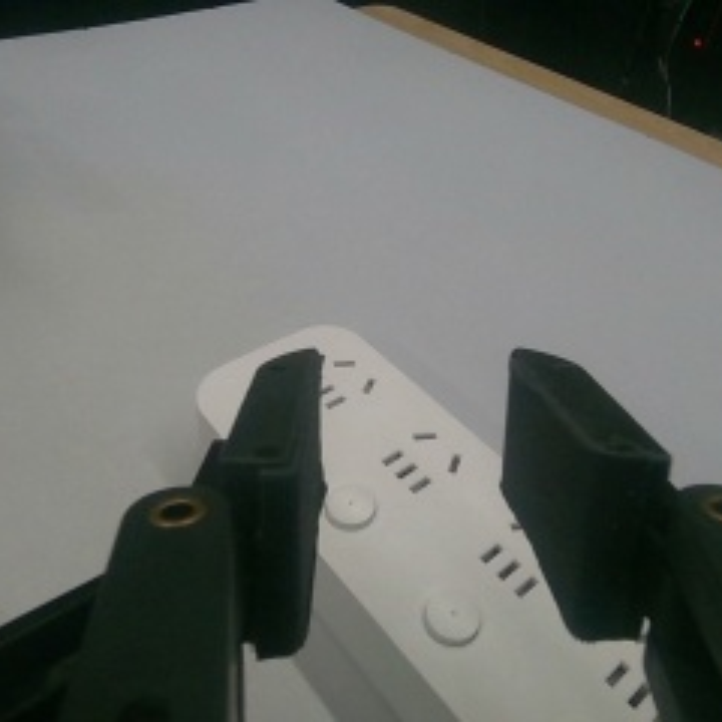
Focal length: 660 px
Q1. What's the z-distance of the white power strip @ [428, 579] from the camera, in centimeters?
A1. 17.6 centimeters

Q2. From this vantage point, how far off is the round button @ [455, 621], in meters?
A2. 0.167 meters

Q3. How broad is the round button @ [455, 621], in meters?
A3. 0.014 meters

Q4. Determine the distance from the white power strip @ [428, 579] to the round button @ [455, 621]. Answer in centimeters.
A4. 1.3 centimeters

